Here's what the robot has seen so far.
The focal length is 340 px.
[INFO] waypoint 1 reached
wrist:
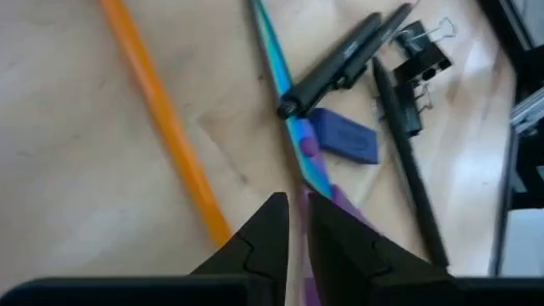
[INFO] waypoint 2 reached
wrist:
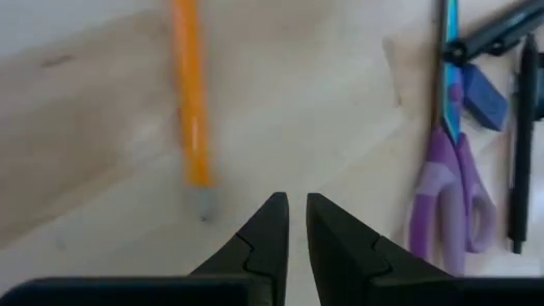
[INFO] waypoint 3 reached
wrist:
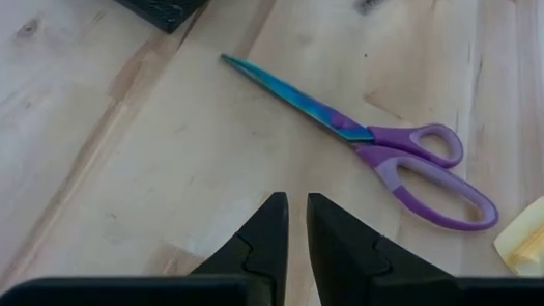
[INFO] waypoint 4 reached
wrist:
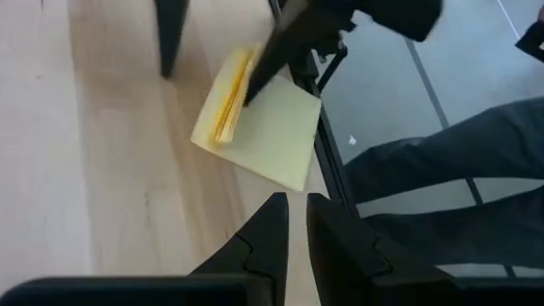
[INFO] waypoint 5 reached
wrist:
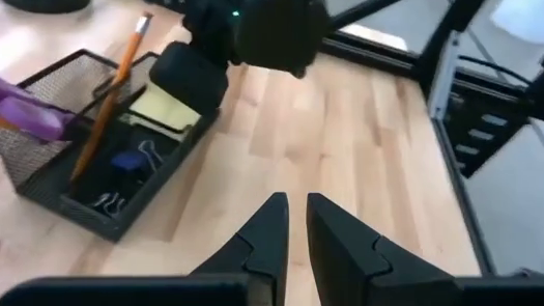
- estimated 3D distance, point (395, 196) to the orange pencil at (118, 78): 32.8 cm
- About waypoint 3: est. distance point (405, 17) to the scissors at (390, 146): 13.7 cm
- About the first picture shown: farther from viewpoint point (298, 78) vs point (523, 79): point (523, 79)
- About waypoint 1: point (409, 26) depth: 24.8 cm
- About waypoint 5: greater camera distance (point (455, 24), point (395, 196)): point (455, 24)
